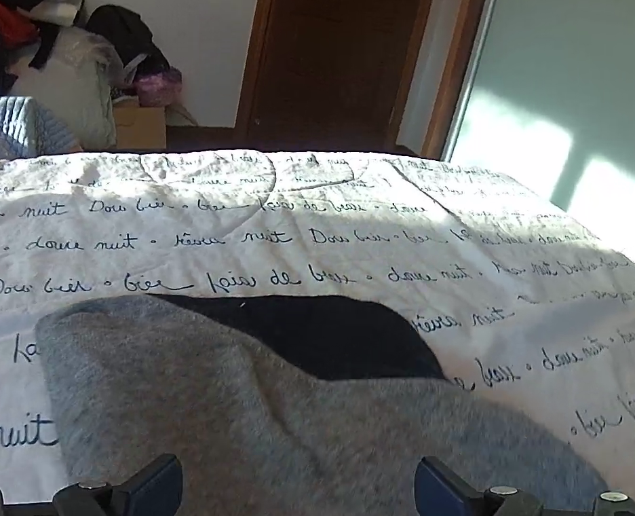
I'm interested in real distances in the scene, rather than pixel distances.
**Determine the distance from pixel (338, 276) to pixel (104, 430). Use a full sentence.**
The distance separating pixel (338, 276) and pixel (104, 430) is roughly 25.1 cm.

**Pixel (104, 430) — depth? Use a full sentence.**
The camera is separated from pixel (104, 430) by 20.0 cm.

**Report the point-to-point distance between pixel (360, 244) and pixel (188, 255). Use a full sentence.**
Between pixel (360, 244) and pixel (188, 255), the distance is 16.2 cm.

**What's the depth of pixel (330, 42) in this frame? Use a full sentence.**
From the lens, pixel (330, 42) is about 241.1 cm away.

**If I'm looking through this camera, how far away is pixel (338, 276)? Use a full sentence.**
The distance between the lens and pixel (338, 276) is 41.7 cm.

**In three-dimensional space, how far apart are pixel (530, 220) and pixel (330, 42)? Use a full sentence.**
The distance of pixel (530, 220) from pixel (330, 42) is about 205.7 cm.

**Checking: how far is pixel (169, 481) from my camera right now? Use a full sentence.**
Pixel (169, 481) lies at roughly 12.2 cm from the camera.

**am i right that pixel (360, 244) is further from camera than pixel (188, 255)**
Yep

